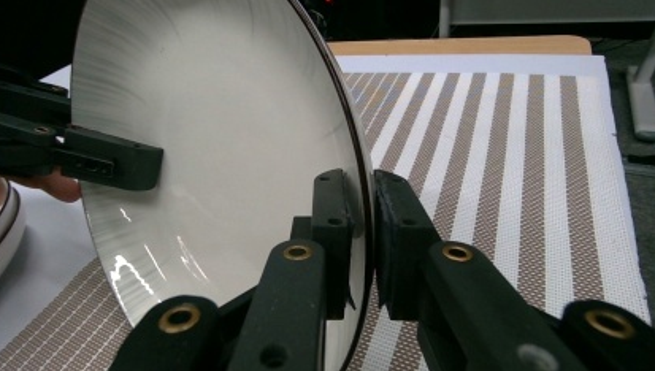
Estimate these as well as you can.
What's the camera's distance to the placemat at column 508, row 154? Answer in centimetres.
22.2 centimetres

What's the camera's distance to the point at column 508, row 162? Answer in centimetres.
21.7 centimetres

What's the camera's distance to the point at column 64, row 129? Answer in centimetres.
15.8 centimetres

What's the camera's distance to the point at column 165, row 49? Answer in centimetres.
14.9 centimetres

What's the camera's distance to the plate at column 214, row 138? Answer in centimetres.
15.9 centimetres

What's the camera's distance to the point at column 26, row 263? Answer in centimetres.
24.1 centimetres

